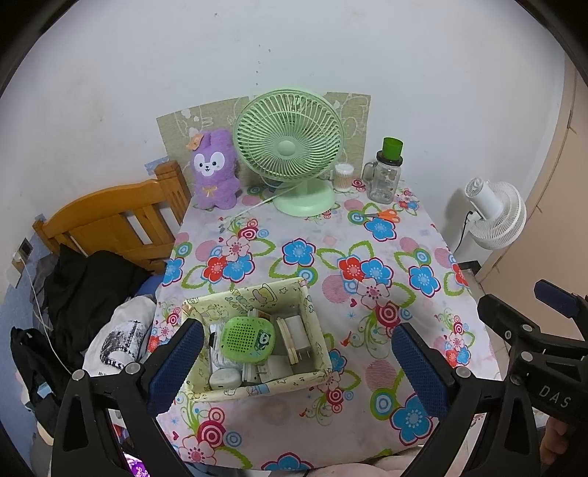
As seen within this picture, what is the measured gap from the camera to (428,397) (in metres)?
0.067

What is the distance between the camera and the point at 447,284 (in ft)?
1.404

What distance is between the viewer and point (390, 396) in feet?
0.980

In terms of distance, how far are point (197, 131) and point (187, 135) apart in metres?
0.031

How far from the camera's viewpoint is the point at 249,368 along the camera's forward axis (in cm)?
30.1

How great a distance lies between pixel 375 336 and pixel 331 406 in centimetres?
14.5

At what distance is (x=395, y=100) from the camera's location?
489 mm

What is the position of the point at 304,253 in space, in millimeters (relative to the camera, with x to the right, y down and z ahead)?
(19, -6, 499)

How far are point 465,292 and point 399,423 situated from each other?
0.324m

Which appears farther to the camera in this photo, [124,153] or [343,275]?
[124,153]

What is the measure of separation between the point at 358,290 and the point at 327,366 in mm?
209

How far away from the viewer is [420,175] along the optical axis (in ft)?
2.282

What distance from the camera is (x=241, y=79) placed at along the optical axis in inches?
16.81

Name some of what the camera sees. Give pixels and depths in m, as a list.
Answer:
- yellow patterned box (253, 389): 0.238 m
- green speaker (248, 337): 0.319 m
- flowered table (368, 234): 0.530 m

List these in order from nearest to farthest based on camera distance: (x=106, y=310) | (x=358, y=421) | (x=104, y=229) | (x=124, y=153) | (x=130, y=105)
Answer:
(x=358, y=421)
(x=130, y=105)
(x=124, y=153)
(x=106, y=310)
(x=104, y=229)

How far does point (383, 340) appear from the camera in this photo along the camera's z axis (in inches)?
14.37

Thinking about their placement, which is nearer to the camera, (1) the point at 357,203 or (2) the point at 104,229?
(1) the point at 357,203

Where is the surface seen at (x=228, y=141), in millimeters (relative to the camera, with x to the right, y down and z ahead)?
(-180, -305, 524)
